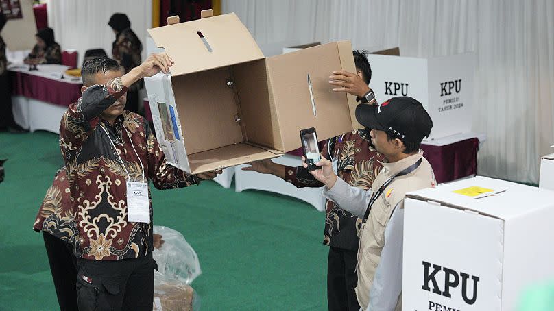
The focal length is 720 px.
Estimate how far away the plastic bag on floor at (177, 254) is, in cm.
394.1
